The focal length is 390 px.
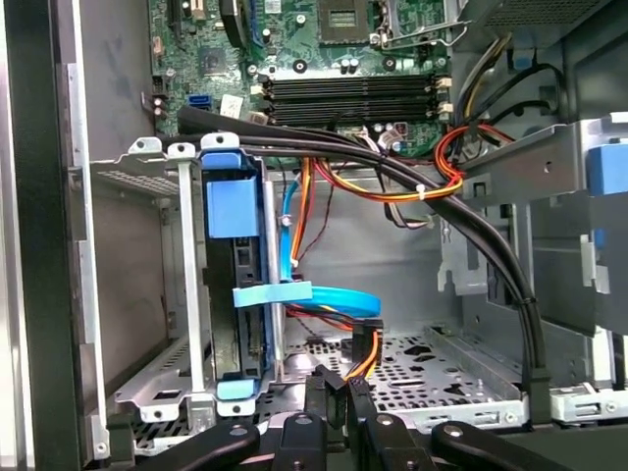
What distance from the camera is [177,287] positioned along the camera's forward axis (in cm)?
32.9

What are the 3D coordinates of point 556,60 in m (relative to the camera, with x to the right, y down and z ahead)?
(0.213, -0.158, 0.337)

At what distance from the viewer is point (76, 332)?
0.162 metres

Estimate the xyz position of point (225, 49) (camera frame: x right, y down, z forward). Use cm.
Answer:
(-7.3, -15.6, 31.6)

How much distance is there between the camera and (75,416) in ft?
0.526

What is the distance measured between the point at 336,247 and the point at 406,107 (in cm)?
13.1

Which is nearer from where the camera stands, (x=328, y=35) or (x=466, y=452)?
(x=466, y=452)

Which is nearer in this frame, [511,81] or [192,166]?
[192,166]

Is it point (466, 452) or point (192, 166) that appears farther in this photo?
point (192, 166)

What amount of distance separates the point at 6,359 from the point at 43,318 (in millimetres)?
236

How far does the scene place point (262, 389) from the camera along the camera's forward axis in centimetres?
18.6

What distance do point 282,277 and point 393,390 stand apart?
94 mm

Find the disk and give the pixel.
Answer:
[224, 270]

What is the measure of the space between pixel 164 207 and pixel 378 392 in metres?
0.227

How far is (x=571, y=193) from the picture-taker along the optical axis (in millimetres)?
192

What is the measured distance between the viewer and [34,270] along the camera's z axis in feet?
0.519

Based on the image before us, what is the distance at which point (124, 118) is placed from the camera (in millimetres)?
260

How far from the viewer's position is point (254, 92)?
30.0cm
